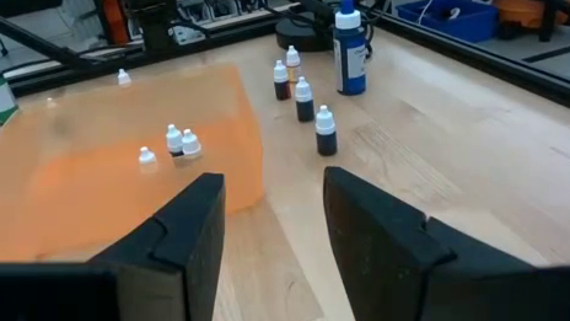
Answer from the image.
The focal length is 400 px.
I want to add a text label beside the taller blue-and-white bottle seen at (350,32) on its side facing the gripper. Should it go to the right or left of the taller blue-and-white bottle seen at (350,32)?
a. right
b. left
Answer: b.
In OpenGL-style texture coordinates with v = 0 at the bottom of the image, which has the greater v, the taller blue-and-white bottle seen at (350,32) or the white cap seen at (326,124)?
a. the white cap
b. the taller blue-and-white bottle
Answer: b.
